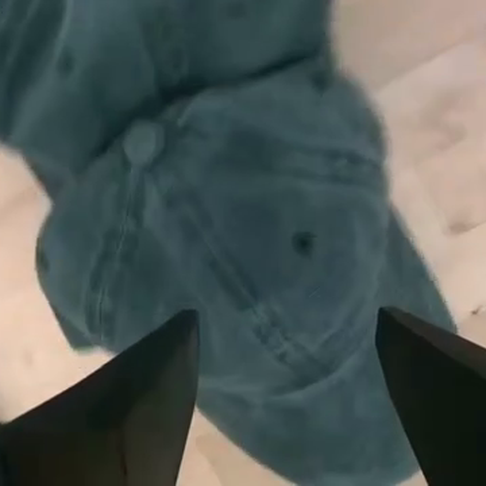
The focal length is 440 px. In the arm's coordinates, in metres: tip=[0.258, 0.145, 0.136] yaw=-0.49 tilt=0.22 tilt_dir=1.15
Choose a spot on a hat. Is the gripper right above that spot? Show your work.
Hat: at (253, 257)
Where the gripper would land: (272, 281)
Offset right in the image ~ -0.007 m
Offset up in the image ~ 0.009 m
Image right, in the arm's axes = (cos(yaw), sin(yaw)) = (cos(-0.49), sin(-0.49)) = (0.882, -0.471)
Image up, in the arm's axes = (-sin(yaw), cos(yaw)) = (0.471, 0.882)
Move = offset right * image right + offset up * image up = -0.007 * (0.882, -0.471) + 0.009 * (0.471, 0.882) = (-0.002, 0.011) m
Goal = tip + move = (0.258, 0.145) + (-0.002, 0.011) = (0.256, 0.156) m
Length of the move = sqrt((-0.002)**2 + 0.011**2) = 0.011 m
Lined up (within 0.02 m)? 0.011 < 0.02, so yes
